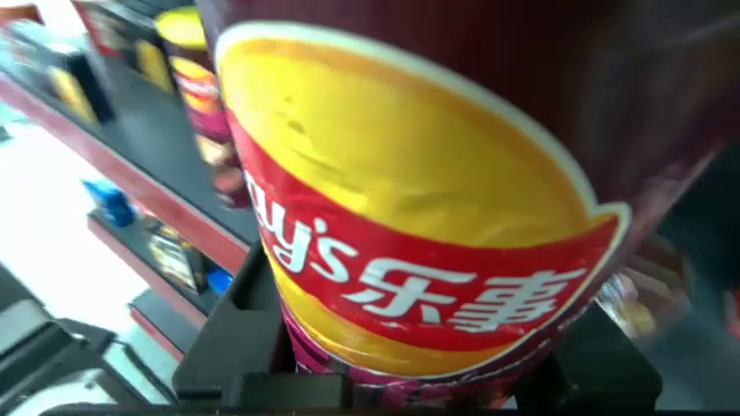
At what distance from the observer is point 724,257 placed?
37.9 cm

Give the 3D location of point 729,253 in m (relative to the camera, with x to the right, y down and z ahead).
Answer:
(0.365, 0.048, 0.375)

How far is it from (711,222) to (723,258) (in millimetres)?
43

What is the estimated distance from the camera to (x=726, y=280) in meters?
0.38

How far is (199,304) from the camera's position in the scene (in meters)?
0.76

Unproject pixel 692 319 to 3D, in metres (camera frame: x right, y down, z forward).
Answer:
(0.308, 0.108, 0.353)

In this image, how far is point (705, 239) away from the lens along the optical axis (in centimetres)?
38.0

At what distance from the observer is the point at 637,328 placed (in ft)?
0.69

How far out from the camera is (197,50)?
0.924 feet

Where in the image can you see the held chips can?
[428,208]

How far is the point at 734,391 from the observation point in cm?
30.8

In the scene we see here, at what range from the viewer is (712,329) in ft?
1.13
